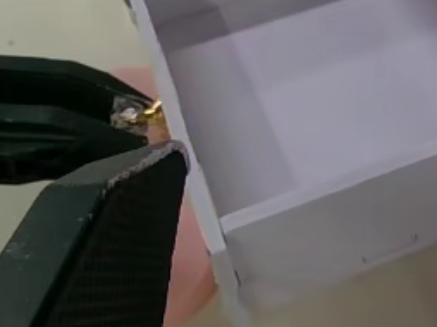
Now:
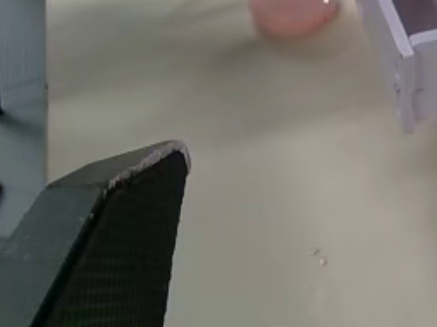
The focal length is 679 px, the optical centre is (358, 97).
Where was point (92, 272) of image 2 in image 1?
on the gripper
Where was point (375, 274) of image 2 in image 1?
out of view
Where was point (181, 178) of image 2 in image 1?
on the gripper
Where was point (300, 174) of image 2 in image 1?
out of view
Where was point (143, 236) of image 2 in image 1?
on the gripper
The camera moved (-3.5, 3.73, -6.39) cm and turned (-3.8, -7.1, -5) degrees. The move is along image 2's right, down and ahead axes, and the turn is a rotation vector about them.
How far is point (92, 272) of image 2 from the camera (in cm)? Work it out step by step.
Match in image 1: it moves with the camera, so can't triangulate
Estimated depth ~ 6.7 cm
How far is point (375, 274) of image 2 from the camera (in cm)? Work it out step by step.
Match in image 1: out of view, so can't triangulate
Estimated depth ~ 30.8 cm
